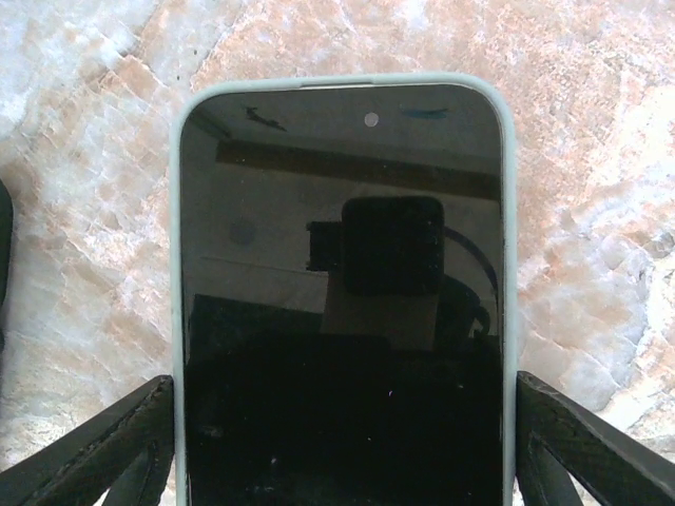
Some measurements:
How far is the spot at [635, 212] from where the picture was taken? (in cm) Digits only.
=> 9.5
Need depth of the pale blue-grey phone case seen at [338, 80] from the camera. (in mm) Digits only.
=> 87
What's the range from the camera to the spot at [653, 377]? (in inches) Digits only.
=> 3.7
